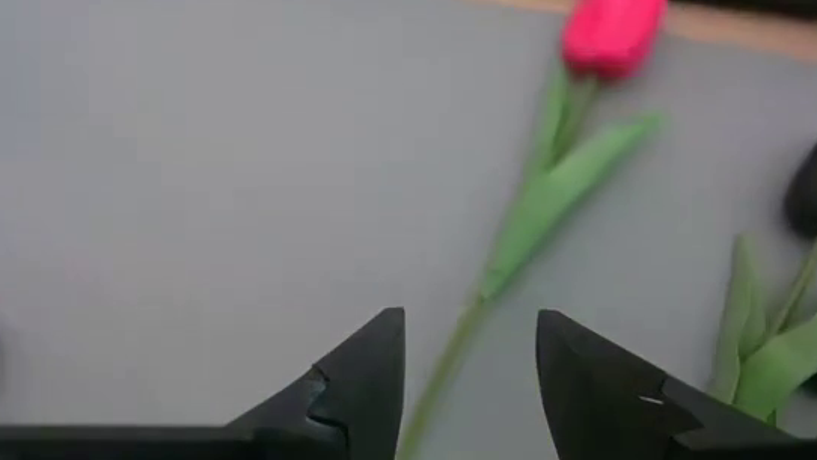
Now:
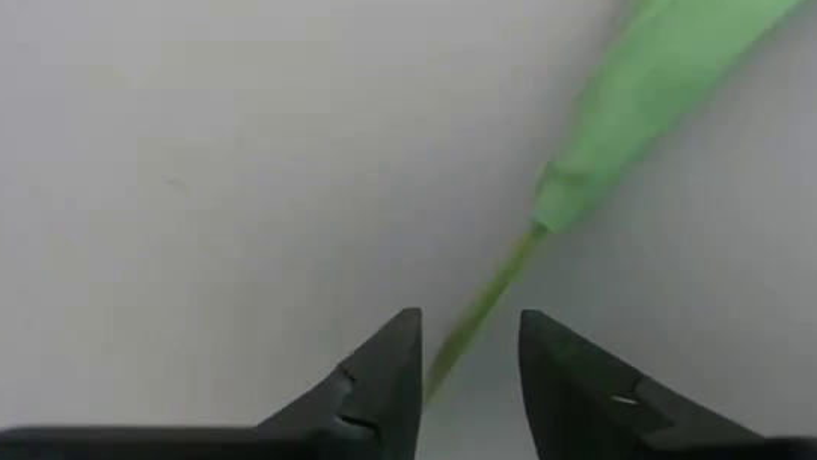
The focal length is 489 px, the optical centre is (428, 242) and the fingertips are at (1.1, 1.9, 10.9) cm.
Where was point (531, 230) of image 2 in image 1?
[476, 301]
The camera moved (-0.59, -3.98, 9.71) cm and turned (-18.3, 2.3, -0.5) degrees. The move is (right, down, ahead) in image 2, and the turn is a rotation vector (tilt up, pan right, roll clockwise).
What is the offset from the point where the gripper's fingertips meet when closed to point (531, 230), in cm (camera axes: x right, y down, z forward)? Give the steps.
Same point in image 1: (476, 301)
Lens distortion: small
With the camera's turn undone = (476, 301) rotated by (18.3, -2.3, 0.5) degrees = (457, 144)
Shift in y = 144 - 230 = -86 px
Pixels from centre = 144 - 242 = -98 px
Depth = (focal length * move down - pixels from centre * move ahead) / shift = (489 * (-3.98) - (-98) * 9.71) / (-86) = (-1946.22 - (-951.58)) / (-86) = -994.64 / (-86) = 11.6 cm
Right of the camera = (x - centre x) * depth / focal length = (531 - 428) * 11.6 / 489 = 2.4 cm
Down from the camera = (y - centre y) * depth / focal length = (230 - 242) * 11.6 / 489 = -0.3 cm
Offset = (right, down, depth) - fingertips = (2.4, -0.3, 11.6) - (1.1, 1.9, 10.9) = (1.3, -2.2, 0.7) cm
Between the fingers? maybe
